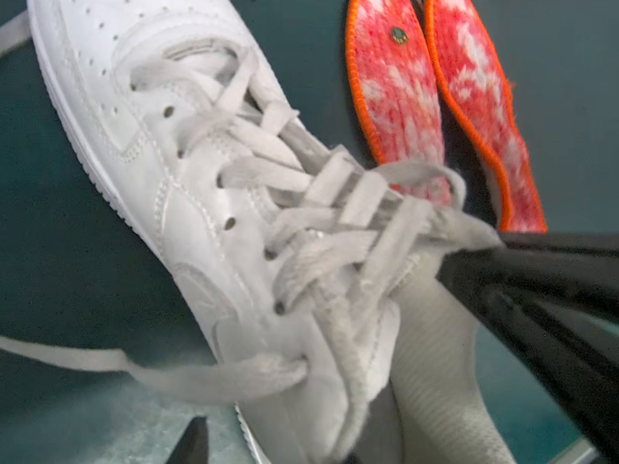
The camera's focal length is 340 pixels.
what is distance between point 156,252 and point 107,335
I need it in cm. Just the number.
5.5
I'd like to know which is nearer the camera: point 168,300 or point 177,29.
point 177,29
Check: point 604,416 nearer than 20 centimetres to camera?
yes
how far behind point 184,125, depth-wise, is point 594,17, in cm? Just the number.
30.7
What's the camera's distance to point 156,252, in cm? Just the number.
11.9
